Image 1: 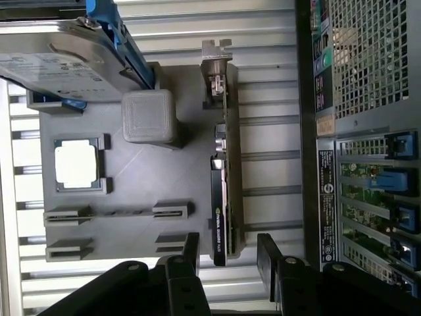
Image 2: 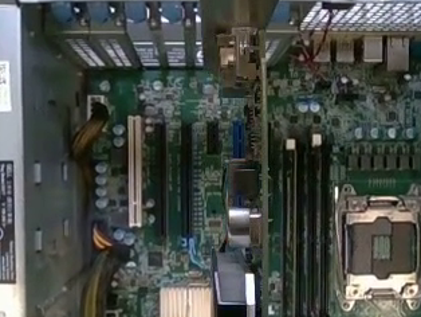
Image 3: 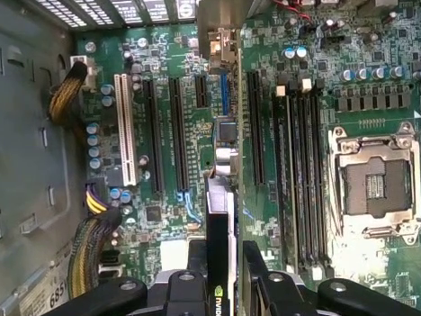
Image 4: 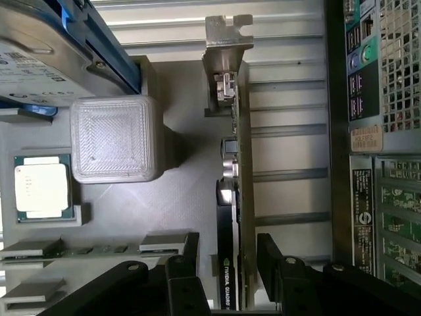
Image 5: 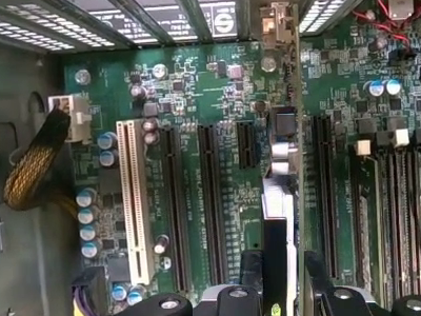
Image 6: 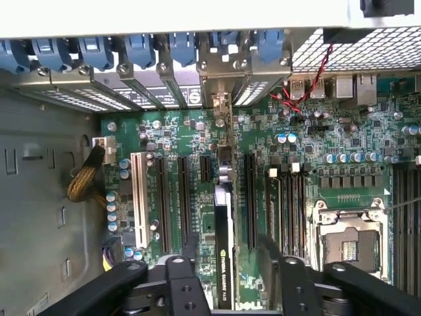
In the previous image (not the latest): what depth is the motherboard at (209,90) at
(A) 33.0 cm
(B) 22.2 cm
(B) 22.2 cm
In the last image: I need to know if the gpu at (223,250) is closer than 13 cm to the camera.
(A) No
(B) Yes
(A) No
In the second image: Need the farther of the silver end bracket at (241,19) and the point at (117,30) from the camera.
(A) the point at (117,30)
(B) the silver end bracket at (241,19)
(A) the point at (117,30)
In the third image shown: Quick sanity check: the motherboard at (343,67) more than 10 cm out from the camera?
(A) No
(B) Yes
(B) Yes
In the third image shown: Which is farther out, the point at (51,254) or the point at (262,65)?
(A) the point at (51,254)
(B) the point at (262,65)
(B) the point at (262,65)
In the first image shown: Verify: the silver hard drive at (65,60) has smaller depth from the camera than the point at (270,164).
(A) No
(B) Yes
(B) Yes
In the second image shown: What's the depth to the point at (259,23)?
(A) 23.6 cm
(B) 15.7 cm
(B) 15.7 cm
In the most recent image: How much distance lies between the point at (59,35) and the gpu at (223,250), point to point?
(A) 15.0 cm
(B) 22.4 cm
(A) 15.0 cm
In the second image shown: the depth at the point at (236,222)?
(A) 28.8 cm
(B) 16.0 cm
(B) 16.0 cm
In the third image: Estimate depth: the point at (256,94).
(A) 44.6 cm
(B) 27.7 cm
(B) 27.7 cm
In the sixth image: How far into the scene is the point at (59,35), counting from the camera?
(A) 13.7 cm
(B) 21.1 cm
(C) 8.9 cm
(C) 8.9 cm
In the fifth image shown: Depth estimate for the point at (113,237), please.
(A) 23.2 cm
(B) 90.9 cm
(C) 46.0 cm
(A) 23.2 cm
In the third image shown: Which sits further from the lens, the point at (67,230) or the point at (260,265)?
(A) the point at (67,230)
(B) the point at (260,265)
(A) the point at (67,230)
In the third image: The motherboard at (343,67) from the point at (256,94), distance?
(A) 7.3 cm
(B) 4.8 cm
(A) 7.3 cm
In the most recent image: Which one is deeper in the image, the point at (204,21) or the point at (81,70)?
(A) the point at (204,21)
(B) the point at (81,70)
(B) the point at (81,70)
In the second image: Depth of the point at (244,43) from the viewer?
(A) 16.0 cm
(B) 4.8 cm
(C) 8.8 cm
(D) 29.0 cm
(A) 16.0 cm
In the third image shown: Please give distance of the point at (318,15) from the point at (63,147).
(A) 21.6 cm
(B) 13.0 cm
(A) 21.6 cm
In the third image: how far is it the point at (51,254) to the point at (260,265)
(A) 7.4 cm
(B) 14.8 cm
(B) 14.8 cm
